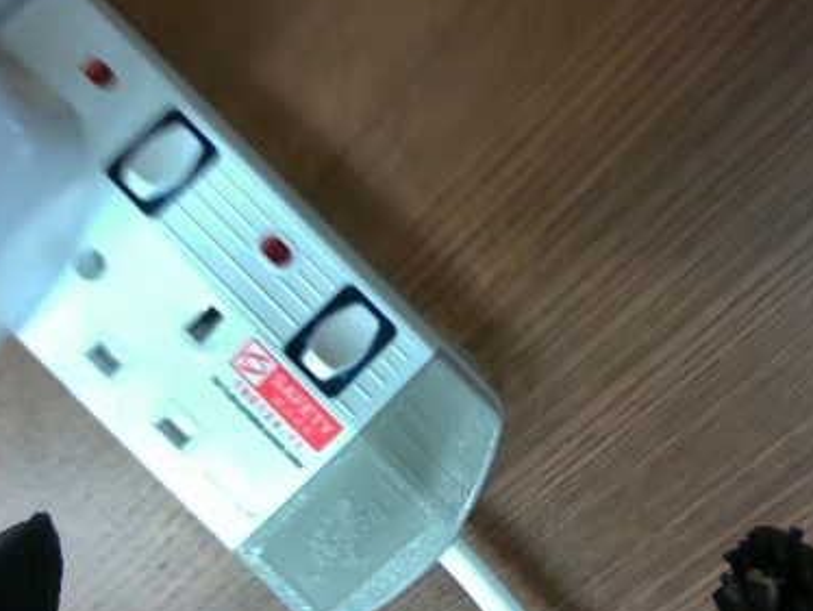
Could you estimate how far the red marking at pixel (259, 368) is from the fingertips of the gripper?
6.7 centimeters
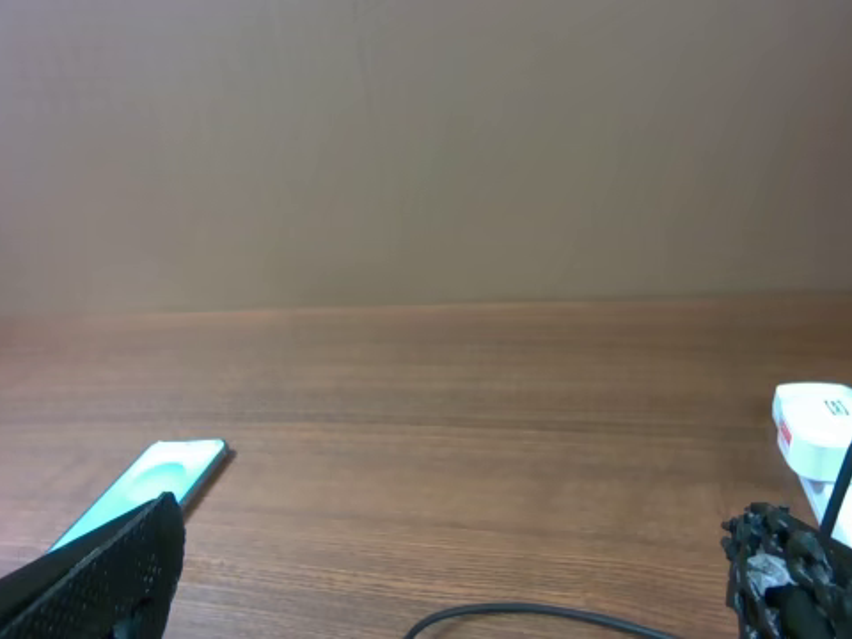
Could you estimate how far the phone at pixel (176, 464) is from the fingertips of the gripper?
39.4 centimeters
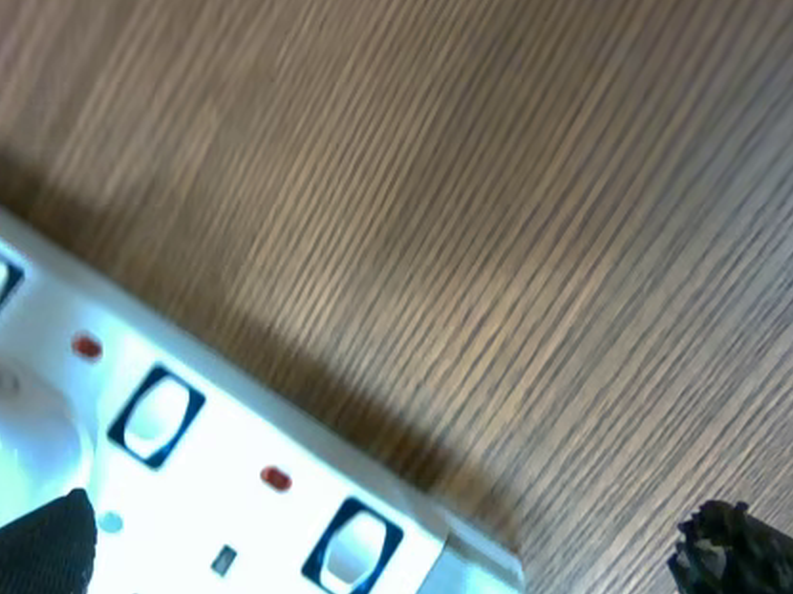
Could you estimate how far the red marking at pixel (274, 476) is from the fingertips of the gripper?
5.3 centimeters
